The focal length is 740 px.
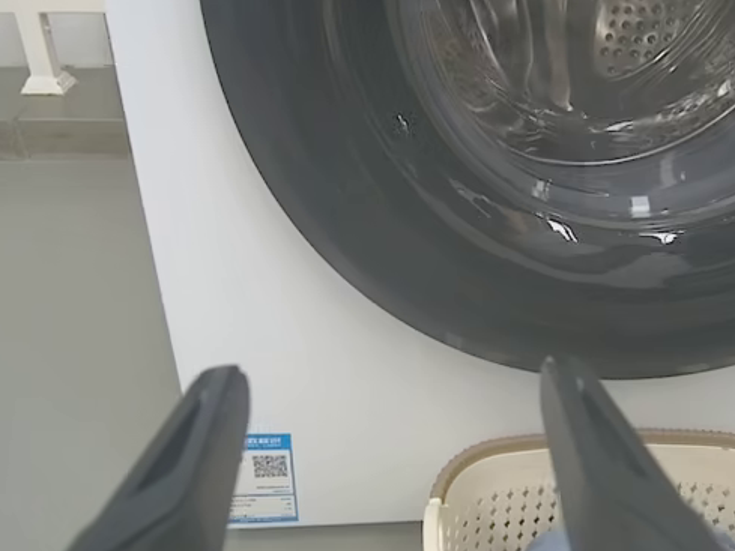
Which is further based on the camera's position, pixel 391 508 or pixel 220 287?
pixel 391 508

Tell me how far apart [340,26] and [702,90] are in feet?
0.80

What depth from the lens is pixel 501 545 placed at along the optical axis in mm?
577

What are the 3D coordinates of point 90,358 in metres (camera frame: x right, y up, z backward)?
(-0.290, -0.087, -0.803)

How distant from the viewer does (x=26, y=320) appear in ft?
2.81

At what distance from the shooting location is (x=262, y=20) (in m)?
0.35

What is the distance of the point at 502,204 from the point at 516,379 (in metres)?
0.14

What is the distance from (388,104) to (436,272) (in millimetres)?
102

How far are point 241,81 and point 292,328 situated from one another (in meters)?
0.18

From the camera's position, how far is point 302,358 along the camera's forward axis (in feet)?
1.66

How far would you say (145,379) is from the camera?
77.8 centimetres

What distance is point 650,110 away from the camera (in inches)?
18.30

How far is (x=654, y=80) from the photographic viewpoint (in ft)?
1.49

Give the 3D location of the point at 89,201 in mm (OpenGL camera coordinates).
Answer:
(-397, 106, -1083)

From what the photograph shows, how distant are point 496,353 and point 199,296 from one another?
0.19 metres

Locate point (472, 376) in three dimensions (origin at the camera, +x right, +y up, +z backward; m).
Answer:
(0.074, -0.071, -0.520)

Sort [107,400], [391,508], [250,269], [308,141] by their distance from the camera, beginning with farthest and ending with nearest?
[107,400] > [391,508] > [250,269] > [308,141]

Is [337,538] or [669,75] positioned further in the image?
[337,538]

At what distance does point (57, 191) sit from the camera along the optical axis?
1114 millimetres

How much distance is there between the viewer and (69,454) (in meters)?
0.70

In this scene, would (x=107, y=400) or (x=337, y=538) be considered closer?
(x=337, y=538)

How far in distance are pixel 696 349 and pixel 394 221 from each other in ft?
0.70

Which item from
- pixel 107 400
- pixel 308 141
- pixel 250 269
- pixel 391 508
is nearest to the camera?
pixel 308 141
